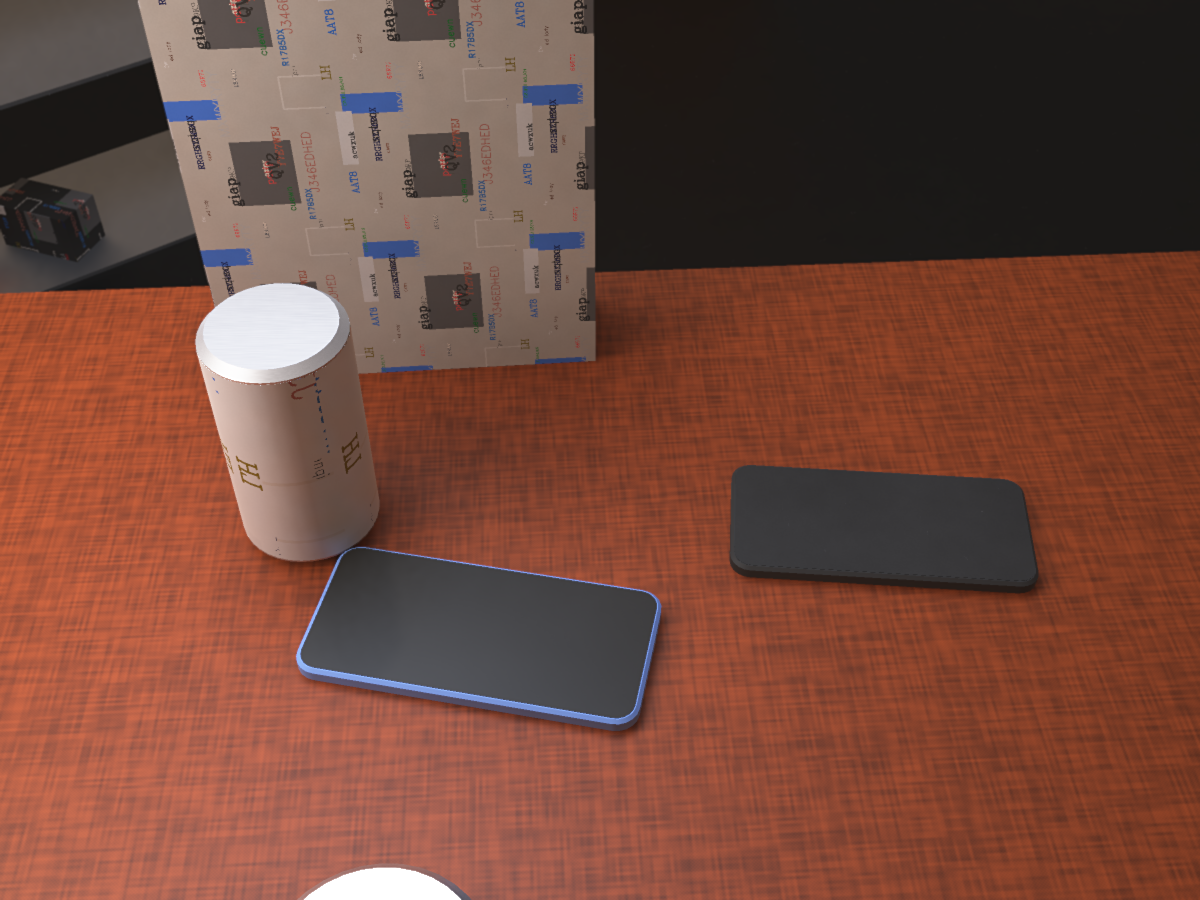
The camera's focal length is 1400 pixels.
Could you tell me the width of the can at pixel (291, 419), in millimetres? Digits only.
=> 64
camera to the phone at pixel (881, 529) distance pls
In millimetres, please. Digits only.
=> 672
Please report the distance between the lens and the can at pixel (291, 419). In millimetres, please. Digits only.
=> 600
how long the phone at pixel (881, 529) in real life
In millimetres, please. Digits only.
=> 144
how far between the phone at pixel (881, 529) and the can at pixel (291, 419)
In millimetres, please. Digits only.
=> 281
